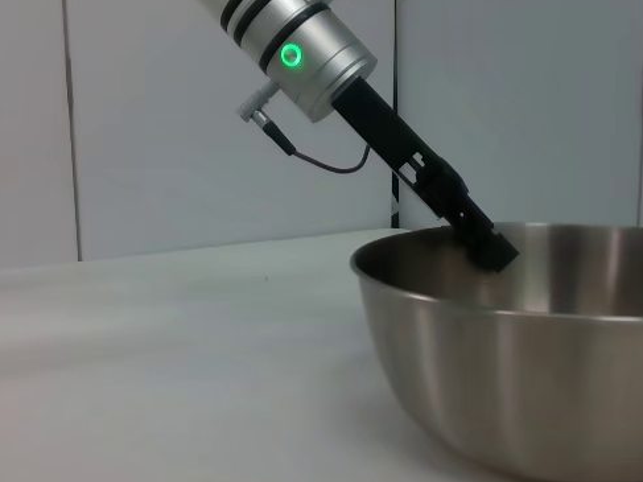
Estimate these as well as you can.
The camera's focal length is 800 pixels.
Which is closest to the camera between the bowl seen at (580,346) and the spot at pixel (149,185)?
The bowl seen at (580,346) is closer.
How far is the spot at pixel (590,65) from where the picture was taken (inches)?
The depth is 29.3 in.
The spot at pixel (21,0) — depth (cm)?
78.2 cm.
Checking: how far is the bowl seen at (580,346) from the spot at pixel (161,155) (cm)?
Roughly 64.6 cm in a straight line.
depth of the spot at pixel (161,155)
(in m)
Estimated at 0.869 m.
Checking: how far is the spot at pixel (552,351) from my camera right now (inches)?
11.8 in, roughly.
